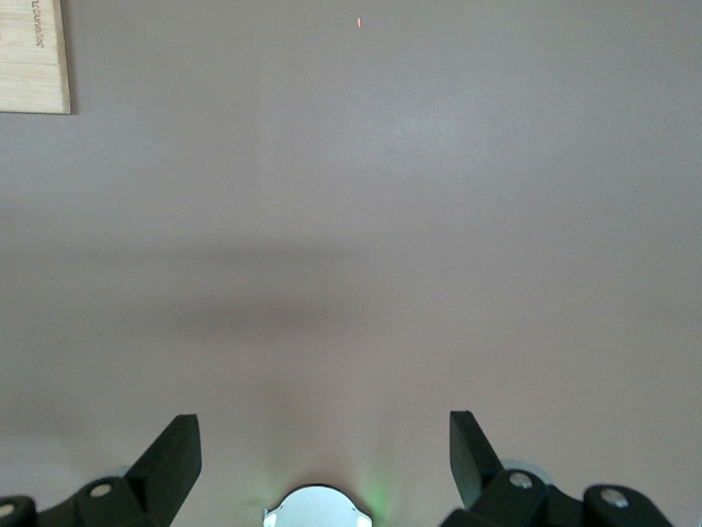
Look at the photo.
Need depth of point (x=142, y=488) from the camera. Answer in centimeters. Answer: 11.5 cm.
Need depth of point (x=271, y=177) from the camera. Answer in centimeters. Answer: 63.4 cm.
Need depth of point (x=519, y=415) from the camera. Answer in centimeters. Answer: 70.6 cm.
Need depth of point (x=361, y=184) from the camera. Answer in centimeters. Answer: 63.4 cm.
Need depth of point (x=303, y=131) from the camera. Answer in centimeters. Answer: 61.9 cm.
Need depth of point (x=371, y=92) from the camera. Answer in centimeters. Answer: 60.6 cm.
